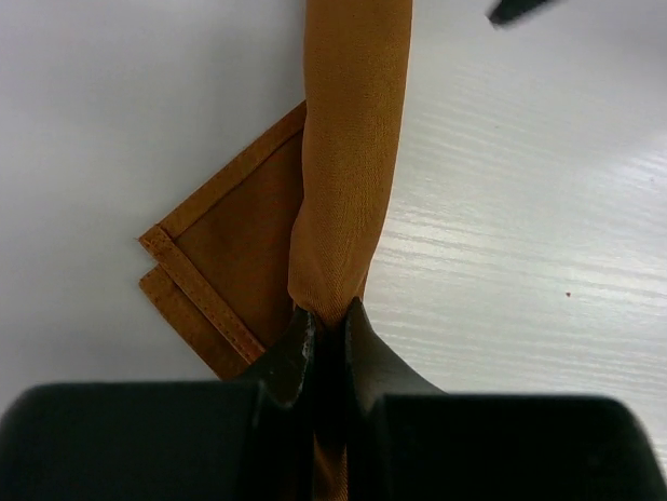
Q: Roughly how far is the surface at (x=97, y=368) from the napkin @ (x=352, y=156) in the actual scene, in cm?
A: 11.1
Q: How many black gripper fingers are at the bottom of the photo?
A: There are two black gripper fingers.
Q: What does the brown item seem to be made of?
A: It seems to be made of woven fabric.
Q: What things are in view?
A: A brown cloth, black gripper fingers, a pale surface and part of a dark object at the top edge.
